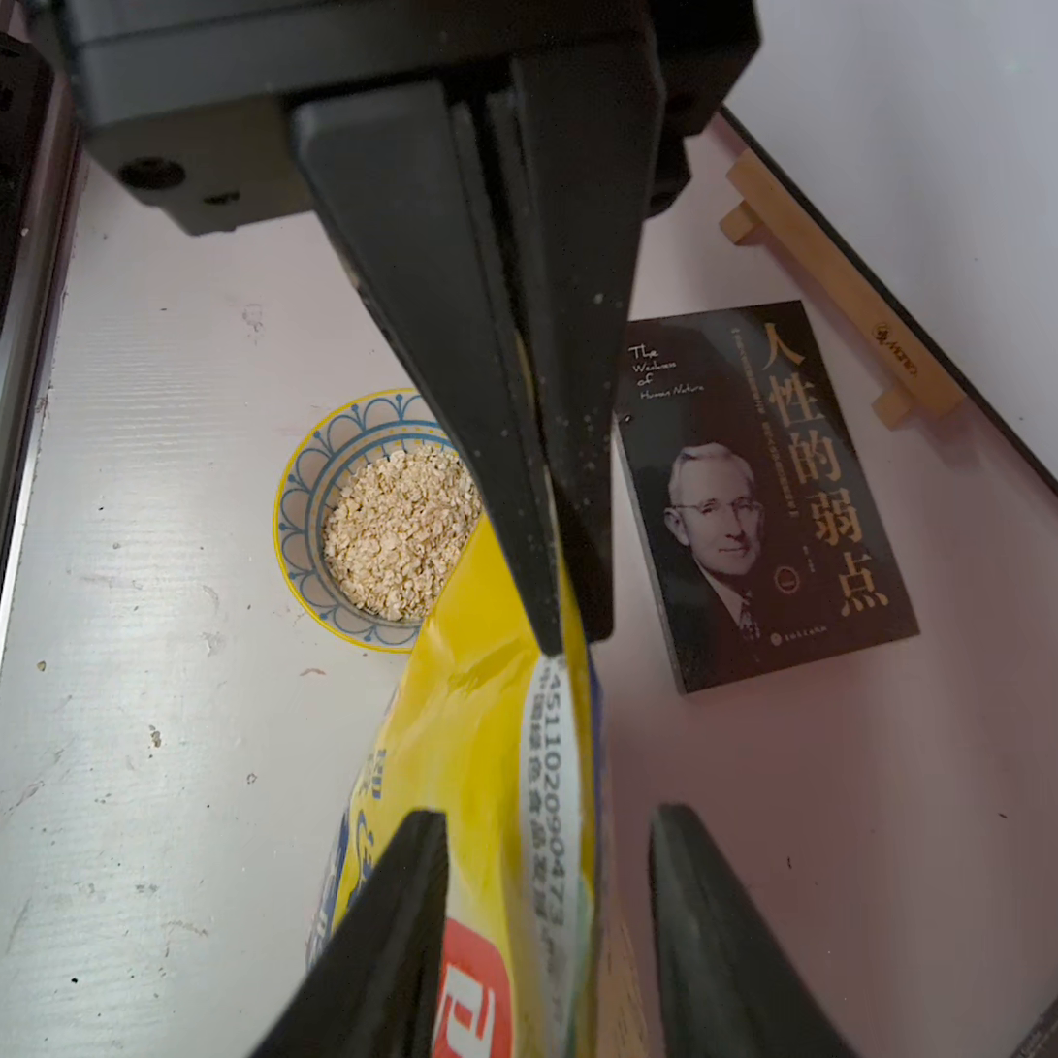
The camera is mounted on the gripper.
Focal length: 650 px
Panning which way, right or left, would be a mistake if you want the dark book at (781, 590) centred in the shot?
left
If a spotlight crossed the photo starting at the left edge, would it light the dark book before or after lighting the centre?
after
